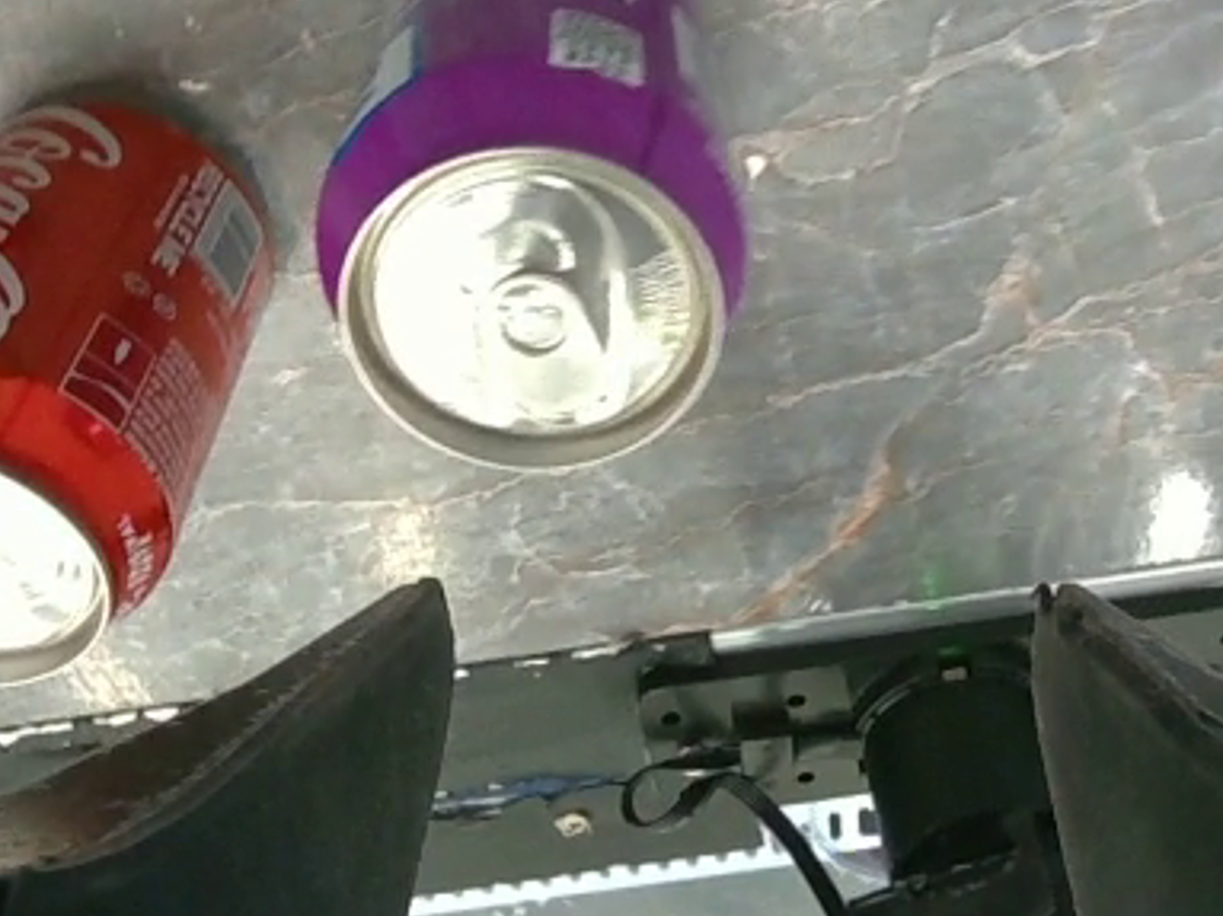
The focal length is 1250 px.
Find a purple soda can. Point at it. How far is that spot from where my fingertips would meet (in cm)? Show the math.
Where the fingertips would meet: at (737, 630), depth ~ 14.9 cm
Purple soda can: at (531, 231), depth ~ 17.1 cm
Ahead = object depth - fingertip depth = 17.1 - 14.9 = 2.2 cm
Right of the fingertips ~ -2.9 cm
Down from the fingertips ~ -5.2 cm
Straight-line distance = sqrt(ahead**2 + right**2 + down**2) = sqrt(2.2**2 + (-2.9)**2 + (-5.2)**2) = 6.3 cm
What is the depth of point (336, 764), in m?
0.108
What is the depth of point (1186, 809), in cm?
9.8
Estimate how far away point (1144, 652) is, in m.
0.118
